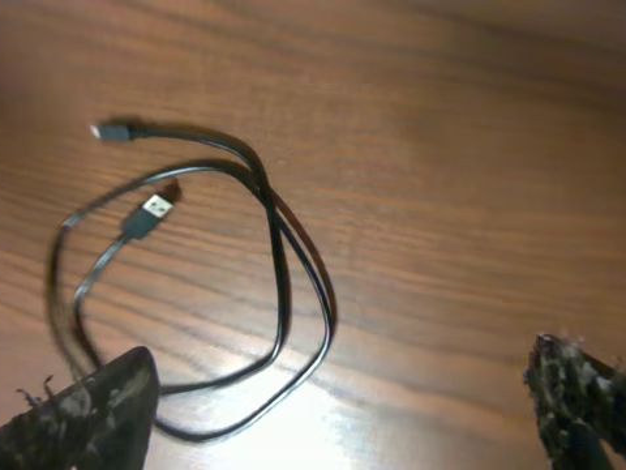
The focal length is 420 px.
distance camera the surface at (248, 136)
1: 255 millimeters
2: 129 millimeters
1: 255 millimeters
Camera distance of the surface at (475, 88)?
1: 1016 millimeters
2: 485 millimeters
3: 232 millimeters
3: 232 millimeters
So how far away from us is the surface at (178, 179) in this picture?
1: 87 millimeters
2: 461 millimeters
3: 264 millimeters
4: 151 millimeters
3: 264 millimeters
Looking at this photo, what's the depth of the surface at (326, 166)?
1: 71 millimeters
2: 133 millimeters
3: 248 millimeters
3: 248 millimeters
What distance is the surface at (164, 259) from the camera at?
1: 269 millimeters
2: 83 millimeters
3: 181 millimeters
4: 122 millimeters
1: 269 millimeters
